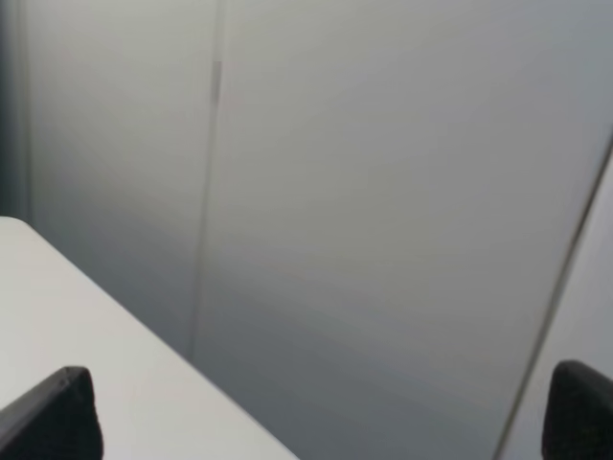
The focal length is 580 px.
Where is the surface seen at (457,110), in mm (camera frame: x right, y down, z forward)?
(122, -99, 463)

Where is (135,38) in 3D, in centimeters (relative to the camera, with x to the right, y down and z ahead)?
(-20.8, -24.0, 71.6)

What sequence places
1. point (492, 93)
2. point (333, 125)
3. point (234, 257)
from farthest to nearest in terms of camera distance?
point (234, 257), point (333, 125), point (492, 93)

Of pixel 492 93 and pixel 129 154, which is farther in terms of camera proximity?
pixel 129 154

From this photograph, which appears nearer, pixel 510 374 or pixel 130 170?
pixel 510 374

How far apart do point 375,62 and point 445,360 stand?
0.27m

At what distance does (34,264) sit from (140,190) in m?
0.17

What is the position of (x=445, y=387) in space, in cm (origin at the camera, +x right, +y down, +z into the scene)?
(13.0, 14.1, 53.6)

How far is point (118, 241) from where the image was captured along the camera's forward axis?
85.8cm

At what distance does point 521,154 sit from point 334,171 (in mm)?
181

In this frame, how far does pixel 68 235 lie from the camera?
955mm

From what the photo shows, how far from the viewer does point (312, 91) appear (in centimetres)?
55.5

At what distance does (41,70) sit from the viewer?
0.89 metres

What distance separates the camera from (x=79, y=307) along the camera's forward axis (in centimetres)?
63.0

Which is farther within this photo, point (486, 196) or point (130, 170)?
point (130, 170)

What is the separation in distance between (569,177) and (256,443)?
329 millimetres

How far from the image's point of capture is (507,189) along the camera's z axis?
0.45 metres

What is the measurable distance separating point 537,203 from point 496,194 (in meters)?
0.03

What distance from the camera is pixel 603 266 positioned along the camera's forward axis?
16.57 inches

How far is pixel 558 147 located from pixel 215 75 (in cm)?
37.1

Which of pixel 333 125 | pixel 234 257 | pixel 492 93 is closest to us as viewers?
pixel 492 93

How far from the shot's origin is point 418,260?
1.717ft

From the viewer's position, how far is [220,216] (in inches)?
26.92
